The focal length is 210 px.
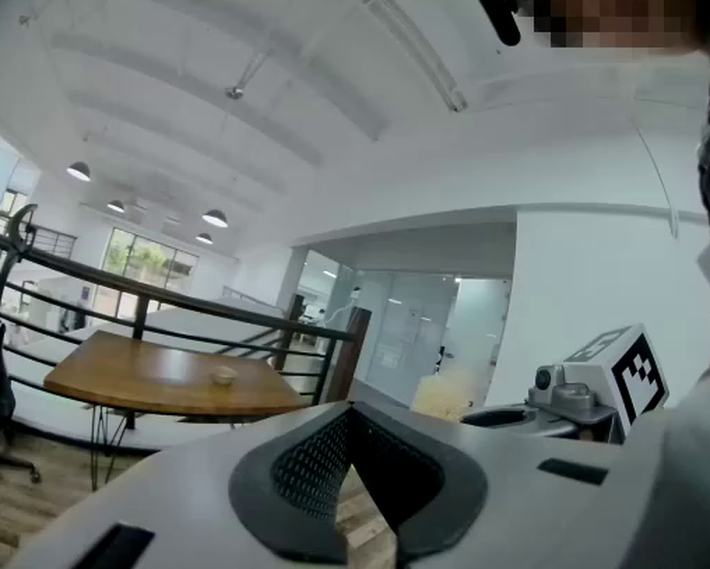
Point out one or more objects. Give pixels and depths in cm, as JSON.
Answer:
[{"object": "small bowl", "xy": [224, 373], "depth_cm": 79.7}]

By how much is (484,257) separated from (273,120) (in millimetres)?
4009

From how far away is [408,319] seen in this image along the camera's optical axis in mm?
3758

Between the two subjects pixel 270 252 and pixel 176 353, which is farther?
pixel 270 252

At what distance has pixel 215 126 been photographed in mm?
2859

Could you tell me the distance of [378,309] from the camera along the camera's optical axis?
4.318m

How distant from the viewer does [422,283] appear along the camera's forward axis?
3792 millimetres

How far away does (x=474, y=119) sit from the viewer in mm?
1557

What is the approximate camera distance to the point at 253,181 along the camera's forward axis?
4.199m

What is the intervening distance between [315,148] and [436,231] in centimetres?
260.0

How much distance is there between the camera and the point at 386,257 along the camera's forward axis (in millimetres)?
4237

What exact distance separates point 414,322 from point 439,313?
487 millimetres

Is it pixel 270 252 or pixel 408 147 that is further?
pixel 270 252

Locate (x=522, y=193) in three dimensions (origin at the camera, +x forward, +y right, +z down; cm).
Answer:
(113.8, 110.1, -61.2)

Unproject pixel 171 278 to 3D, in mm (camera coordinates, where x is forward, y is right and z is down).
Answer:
(4928, -5320, -229)

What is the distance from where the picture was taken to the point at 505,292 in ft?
8.997

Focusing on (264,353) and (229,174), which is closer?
(264,353)

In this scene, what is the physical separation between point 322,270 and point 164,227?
4879 mm
